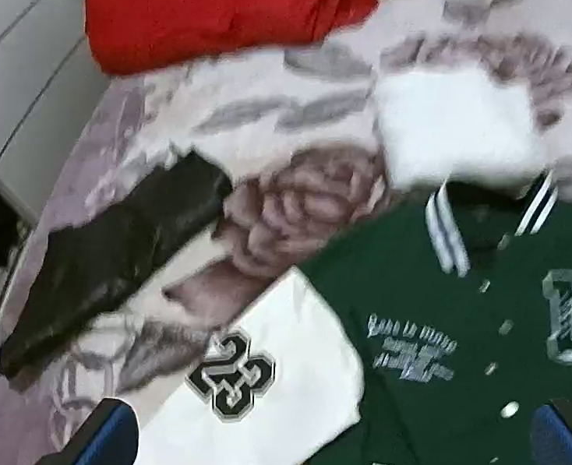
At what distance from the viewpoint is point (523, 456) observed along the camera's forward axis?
46.9 cm

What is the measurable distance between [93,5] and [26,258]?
774 millimetres

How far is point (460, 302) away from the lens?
60.0 cm

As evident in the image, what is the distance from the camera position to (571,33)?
0.898 m

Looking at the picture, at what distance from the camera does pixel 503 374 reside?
0.533 m

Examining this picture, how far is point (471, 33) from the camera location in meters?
0.967

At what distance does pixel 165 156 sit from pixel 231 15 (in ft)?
1.351

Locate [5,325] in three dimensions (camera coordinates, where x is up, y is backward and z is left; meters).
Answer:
(-0.169, -0.814, 0.549)

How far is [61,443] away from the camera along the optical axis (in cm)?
63.0

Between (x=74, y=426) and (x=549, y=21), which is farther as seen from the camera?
(x=549, y=21)

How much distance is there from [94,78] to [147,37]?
873 millimetres

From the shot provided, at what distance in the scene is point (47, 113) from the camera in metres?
1.646

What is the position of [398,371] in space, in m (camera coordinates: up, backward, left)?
(-0.171, -0.568, -0.138)

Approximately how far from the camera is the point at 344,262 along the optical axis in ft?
2.213

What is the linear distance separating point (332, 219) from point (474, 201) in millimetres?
217

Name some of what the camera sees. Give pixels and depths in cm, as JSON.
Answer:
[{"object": "floral-covered bed", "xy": [329, 121], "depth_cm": 88.5}]

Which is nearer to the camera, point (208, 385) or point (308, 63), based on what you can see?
point (208, 385)

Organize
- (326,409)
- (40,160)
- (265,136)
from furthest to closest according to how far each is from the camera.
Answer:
(40,160) > (265,136) > (326,409)
